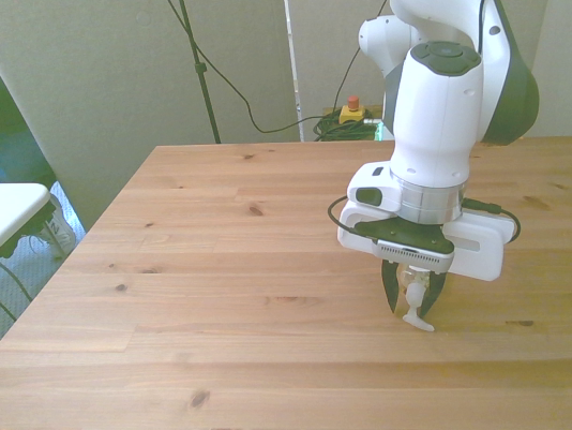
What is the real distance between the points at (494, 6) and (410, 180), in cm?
28.5
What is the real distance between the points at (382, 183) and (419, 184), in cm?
4.5
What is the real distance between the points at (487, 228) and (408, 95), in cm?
17.3
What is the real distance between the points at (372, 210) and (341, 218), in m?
0.05
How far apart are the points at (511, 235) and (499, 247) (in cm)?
2.0
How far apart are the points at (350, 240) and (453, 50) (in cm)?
25.6
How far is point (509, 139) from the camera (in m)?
0.49
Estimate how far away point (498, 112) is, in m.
0.47
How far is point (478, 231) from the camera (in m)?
0.46
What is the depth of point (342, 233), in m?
0.53
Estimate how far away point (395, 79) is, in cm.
47.3
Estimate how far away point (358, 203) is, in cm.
49.1
